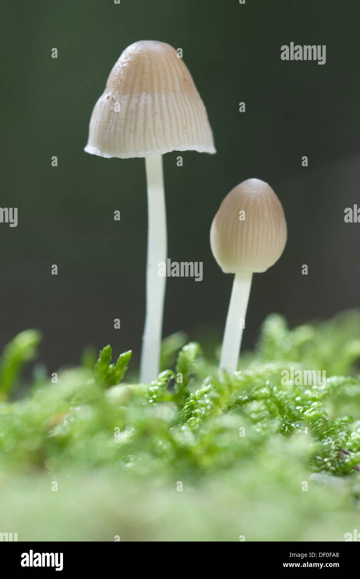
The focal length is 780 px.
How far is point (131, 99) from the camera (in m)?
0.090
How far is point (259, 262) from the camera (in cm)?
9.0
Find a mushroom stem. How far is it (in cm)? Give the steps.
Location: (152, 269)
Endpoints: (149, 382), (157, 154)
Apparent size = sqrt((157 - 149)**2 + (382 - 154)**2) = 228 px
True size ~ 3.0 cm
Depth = focal length * true size / apparent size = 780 * 3.0 / 228 = 10.3 cm
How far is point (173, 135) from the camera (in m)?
0.091
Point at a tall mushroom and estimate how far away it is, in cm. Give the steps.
Location: (149, 131)
Endpoints: (149, 40), (154, 378)
Apparent size = sqrt((154 - 149)**2 + (378 - 40)**2) = 338 px
True size ~ 3.9 cm
Depth = focal length * true size / apparent size = 780 * 3.9 / 338 = 9.0 cm
